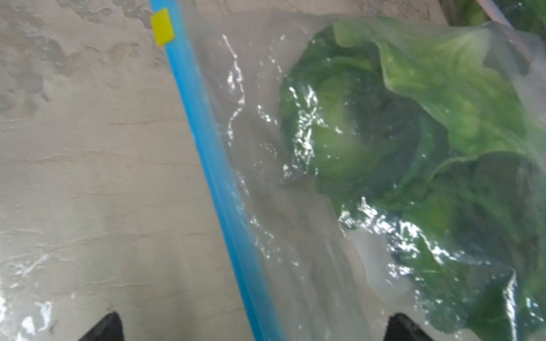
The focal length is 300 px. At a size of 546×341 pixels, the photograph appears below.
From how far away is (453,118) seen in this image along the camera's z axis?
155 millimetres

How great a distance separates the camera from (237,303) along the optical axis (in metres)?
0.183

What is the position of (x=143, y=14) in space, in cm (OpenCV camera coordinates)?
(-8.8, -9.8, 19.6)

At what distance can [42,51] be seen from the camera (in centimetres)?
16.4

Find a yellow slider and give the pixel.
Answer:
[162,26]

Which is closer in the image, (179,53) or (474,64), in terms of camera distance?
(179,53)

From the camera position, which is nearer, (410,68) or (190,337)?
(410,68)

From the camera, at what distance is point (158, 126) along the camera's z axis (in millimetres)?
184

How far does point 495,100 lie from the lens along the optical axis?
0.554ft

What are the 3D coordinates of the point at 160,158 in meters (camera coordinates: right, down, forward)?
(-0.070, -0.007, 0.181)

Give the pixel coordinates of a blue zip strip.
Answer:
[219, 180]

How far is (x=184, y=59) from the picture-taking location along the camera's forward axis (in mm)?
129

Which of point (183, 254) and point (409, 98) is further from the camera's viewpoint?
point (183, 254)

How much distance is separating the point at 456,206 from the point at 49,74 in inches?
9.42

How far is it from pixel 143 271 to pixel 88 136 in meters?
0.079

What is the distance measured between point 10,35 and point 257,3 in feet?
0.550

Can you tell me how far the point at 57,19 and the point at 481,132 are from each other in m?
0.247

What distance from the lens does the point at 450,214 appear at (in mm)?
171

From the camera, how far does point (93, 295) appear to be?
0.151 m
